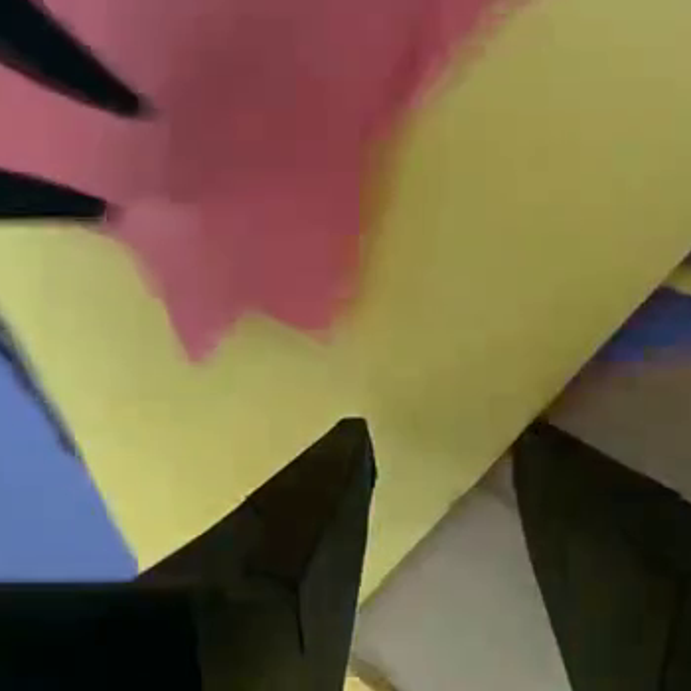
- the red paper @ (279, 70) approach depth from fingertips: 38 millimeters.
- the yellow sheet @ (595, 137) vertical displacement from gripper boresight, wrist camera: Up 51 millimeters.
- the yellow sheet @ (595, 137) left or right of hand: Right.
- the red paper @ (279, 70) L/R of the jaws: Left.
